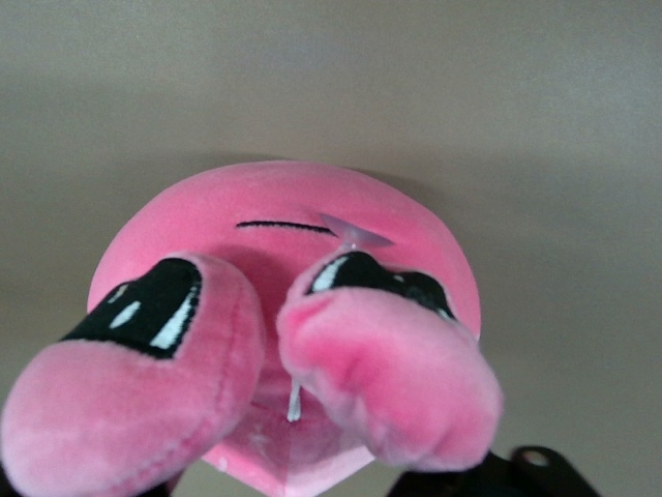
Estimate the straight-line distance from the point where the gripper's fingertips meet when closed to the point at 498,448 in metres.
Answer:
0.225

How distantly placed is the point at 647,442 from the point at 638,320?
112mm

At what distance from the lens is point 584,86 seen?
21.6cm

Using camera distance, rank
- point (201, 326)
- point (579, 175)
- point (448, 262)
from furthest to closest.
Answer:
point (579, 175), point (448, 262), point (201, 326)

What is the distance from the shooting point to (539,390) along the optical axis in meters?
0.291

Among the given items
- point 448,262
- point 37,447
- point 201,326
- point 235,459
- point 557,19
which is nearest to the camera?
point 37,447

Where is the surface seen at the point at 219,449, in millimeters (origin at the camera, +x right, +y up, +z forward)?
(-46, -80, 160)

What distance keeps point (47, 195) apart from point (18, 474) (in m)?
0.216

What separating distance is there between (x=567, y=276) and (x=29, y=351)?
38.3cm

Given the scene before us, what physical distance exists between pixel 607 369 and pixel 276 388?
0.259 meters

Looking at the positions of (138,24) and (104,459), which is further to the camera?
(138,24)

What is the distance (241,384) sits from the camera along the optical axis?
0.110m

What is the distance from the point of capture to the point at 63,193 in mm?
248

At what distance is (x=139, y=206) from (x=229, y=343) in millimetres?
176

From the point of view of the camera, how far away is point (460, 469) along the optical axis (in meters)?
0.098

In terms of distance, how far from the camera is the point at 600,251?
0.821 ft

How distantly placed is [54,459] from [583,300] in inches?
11.34

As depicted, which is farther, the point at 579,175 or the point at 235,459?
the point at 579,175

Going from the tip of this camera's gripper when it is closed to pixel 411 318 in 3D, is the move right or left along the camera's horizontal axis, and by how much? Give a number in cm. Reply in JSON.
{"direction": "right", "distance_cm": 3.2}

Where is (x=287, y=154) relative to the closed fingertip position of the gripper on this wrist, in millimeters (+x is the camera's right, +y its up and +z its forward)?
(-17, 116, 71)

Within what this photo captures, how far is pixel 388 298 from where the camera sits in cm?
11.4

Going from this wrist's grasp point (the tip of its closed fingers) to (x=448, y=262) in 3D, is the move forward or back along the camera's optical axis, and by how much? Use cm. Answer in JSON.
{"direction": "forward", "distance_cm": 2.1}

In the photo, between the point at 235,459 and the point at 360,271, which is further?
the point at 235,459

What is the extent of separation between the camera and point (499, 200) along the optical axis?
241mm

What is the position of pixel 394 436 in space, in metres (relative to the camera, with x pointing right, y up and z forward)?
(0.015, -0.046, 0.099)

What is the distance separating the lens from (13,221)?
0.841 feet

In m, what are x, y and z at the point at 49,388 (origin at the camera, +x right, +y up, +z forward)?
(-0.065, -0.032, 0.091)
